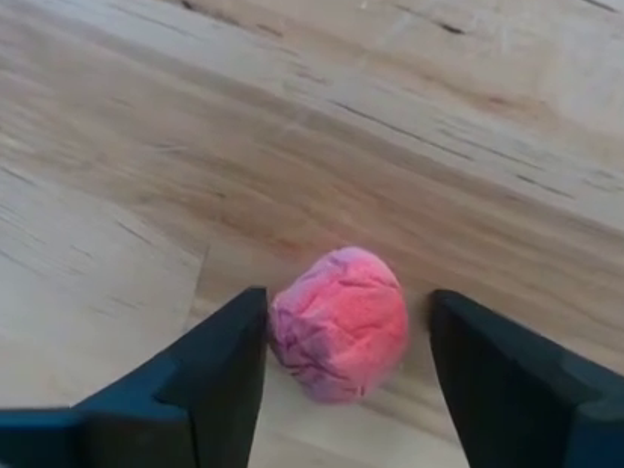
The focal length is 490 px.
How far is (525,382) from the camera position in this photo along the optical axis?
0.07m

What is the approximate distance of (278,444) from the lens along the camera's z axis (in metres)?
0.13

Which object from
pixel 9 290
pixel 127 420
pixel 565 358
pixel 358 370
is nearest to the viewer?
pixel 127 420

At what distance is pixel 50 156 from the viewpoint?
0.358 feet

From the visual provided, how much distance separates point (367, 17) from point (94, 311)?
9.3 cm

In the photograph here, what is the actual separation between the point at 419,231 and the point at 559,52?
47 mm

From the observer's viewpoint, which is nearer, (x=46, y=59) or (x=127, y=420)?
(x=127, y=420)

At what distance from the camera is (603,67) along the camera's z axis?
0.10 metres

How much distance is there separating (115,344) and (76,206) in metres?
0.04

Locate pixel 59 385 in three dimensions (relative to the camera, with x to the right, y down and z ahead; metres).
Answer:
(-0.066, 0.039, 0.126)

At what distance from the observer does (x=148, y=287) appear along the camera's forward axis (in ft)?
0.39

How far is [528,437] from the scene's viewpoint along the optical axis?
0.223ft

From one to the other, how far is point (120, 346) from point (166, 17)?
0.08 m

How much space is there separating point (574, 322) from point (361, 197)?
0.06m

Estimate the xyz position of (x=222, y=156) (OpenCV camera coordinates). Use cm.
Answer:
(-2.0, -1.7, 10.9)

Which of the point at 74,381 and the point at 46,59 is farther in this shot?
the point at 74,381

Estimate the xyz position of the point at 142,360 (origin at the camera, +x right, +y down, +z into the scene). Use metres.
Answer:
(-0.043, 0.032, 0.124)

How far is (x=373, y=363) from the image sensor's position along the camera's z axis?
100 mm

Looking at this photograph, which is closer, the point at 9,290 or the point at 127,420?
the point at 127,420

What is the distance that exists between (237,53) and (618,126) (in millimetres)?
83

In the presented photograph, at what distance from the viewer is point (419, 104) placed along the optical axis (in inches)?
4.12

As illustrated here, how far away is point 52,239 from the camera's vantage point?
0.12 meters

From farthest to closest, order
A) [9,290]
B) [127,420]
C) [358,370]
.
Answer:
[9,290] → [358,370] → [127,420]
